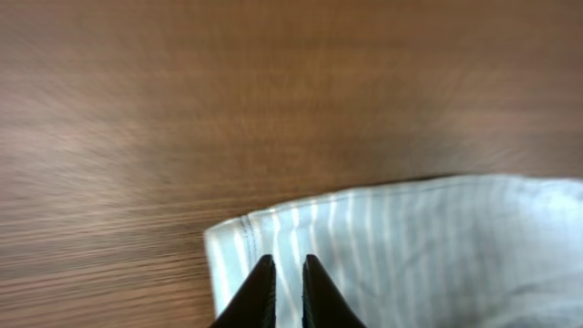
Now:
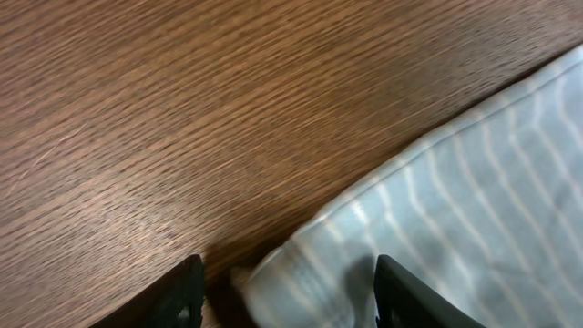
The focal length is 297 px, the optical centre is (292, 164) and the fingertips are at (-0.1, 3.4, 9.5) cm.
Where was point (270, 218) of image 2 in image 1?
[239, 198]
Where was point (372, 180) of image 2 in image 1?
[310, 201]
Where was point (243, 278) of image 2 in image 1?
[206, 228]
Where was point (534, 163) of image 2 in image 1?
[407, 232]
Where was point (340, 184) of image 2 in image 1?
[290, 195]
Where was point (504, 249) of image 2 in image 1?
[370, 275]
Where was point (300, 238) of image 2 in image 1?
[253, 217]
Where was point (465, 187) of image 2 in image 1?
[363, 229]
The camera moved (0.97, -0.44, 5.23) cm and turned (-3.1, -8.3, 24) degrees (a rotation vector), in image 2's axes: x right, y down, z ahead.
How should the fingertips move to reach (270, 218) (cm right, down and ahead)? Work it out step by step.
Match in image 1: (239, 198)
Lens distortion: small
Corrected for the turn = (239, 198) rotated by (3.1, 8.3, -24) degrees = (296, 191)
Disparity in y = 191 - 218 = -27 px
Pixels from centre = 191 - 164 = 27 px
Depth = (focal length * move down - pixels from centre * move ahead) / disparity = (297 * (-0.44) - 27 * 5.23) / (-27) = (-130.68 - 141.21) / (-27) = -271.89 / (-27) = 10.1 cm
Right of the camera = (x - centre x) * depth / focal length = (270 - 292) * 10.1 / 297 = -0.7 cm
Down from the camera = (y - centre y) * depth / focal length = (218 - 164) * 10.1 / 297 = 1.8 cm
From the fingertips = (right, down, depth) - fingertips = (-0.7, 1.8, 10.1) - (-0.1, 3.4, 9.5) = (-0.6, -1.6, 0.6) cm
Between the fingers? maybe
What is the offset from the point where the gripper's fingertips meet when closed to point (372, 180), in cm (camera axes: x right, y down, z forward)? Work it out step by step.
Match in image 1: (310, 201)
Lens distortion: small, but the shift is too small to rely on once the turn is undone
Estimated depth: about 10.3 cm
Right of the camera = (x - centre x) * depth / focal length = (372 - 292) * 10.3 / 297 = 2.8 cm
Down from the camera = (y - centre y) * depth / focal length = (180 - 164) * 10.3 / 297 = 0.6 cm
From the fingertips = (right, down, depth) - fingertips = (2.8, 0.6, 10.3) - (-0.1, 3.4, 9.5) = (2.9, -2.8, 0.8) cm
Between the fingers? no
